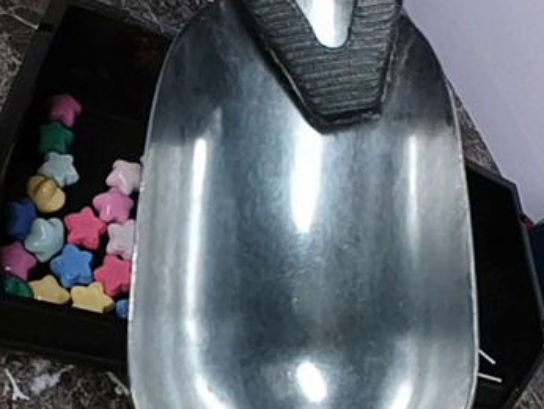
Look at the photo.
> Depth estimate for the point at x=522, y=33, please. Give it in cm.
56.0 cm
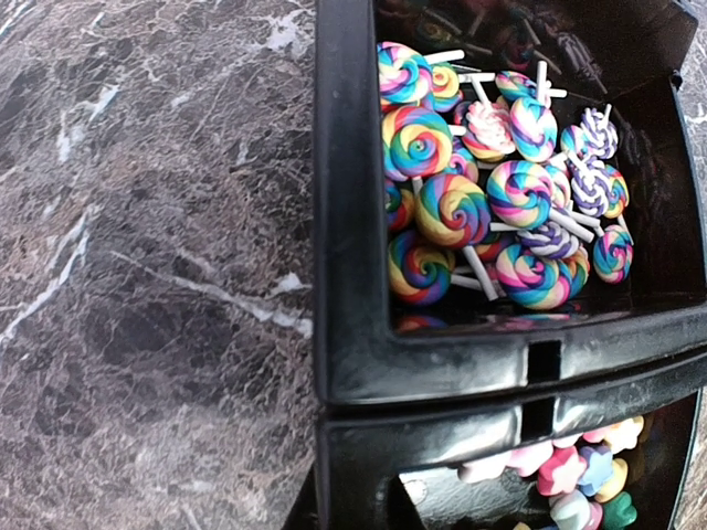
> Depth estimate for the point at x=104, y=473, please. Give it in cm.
13.5 cm
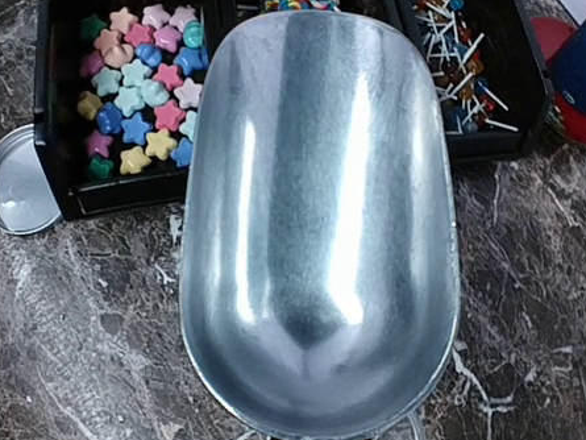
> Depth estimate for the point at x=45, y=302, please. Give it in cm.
29.0 cm
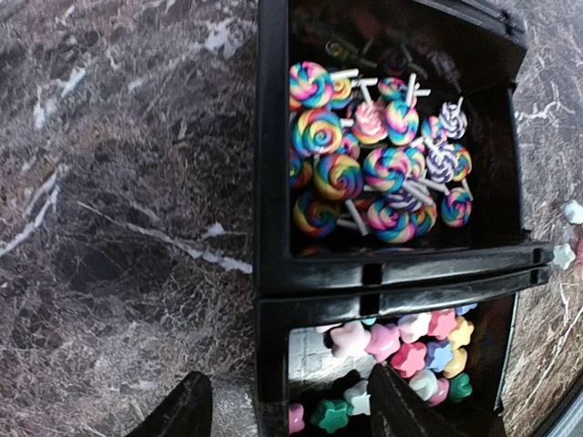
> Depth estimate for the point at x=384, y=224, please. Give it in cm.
14.9 cm
